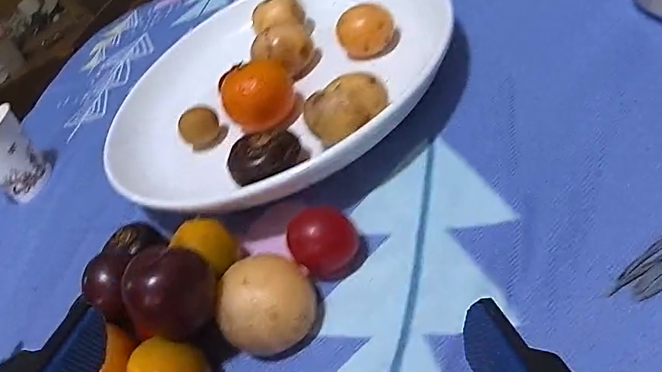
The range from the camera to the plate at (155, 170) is 0.311 m.
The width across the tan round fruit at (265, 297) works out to 0.041 m.
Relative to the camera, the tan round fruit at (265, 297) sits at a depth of 0.185 m.
